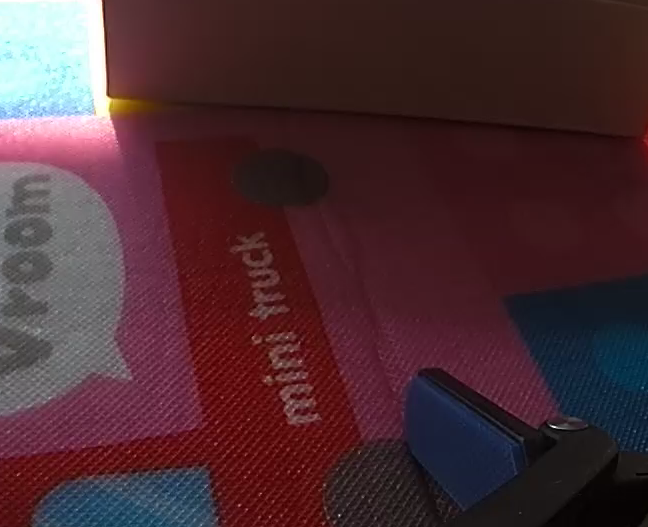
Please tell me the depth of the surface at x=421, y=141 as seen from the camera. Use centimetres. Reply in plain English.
Measured from the camera, the surface at x=421, y=141 is 24.2 centimetres away.
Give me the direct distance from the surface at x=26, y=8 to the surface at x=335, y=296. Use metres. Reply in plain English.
The surface at x=335, y=296 lies at a distance from the surface at x=26, y=8 of about 0.200 metres.
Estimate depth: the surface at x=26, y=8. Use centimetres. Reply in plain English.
The distance from the camera to the surface at x=26, y=8 is 28.7 centimetres.
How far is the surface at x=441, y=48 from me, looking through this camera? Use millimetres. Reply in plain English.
The distance between the lens and the surface at x=441, y=48 is 231 millimetres.
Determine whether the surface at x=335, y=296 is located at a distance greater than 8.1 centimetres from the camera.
yes
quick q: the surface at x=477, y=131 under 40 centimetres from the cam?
yes
